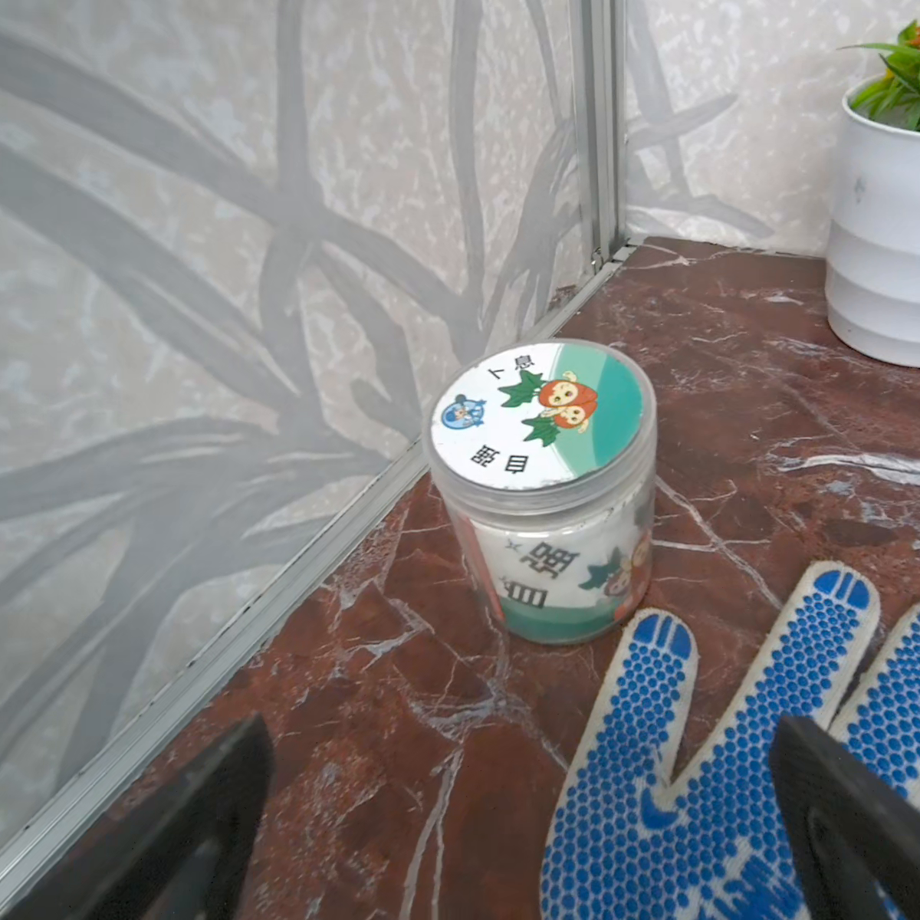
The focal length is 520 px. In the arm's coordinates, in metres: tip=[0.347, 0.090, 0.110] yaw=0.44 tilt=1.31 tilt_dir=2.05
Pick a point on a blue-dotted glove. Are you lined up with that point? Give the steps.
Blue-dotted glove: pixel (741, 780)
Spot straight below the gripper: (561, 882)
Gap right in the image ≈ 0.062 m
Gap up in the image ≈ 0.023 m
Image right, in the arm's axes = (cos(yaw), sin(yaw)) = (cos(0.44), sin(0.44)) = (0.905, 0.426)
Image up, in the arm's axes = (-sin(yaw), cos(yaw)) = (-0.426, 0.905)
Move = gap right × image right + gap up × image up = 0.062 × (0.905, 0.426) + 0.023 × (-0.426, 0.905) = (0.046, 0.047) m
Goal = tip + move = (0.347, 0.090) + (0.046, 0.047) = (0.393, 0.137) m
Distance to move = √(0.046² + 0.047²) = 0.066 m
Lined up (within 0.02 m)? 0.066 ≥ 0.02, so no
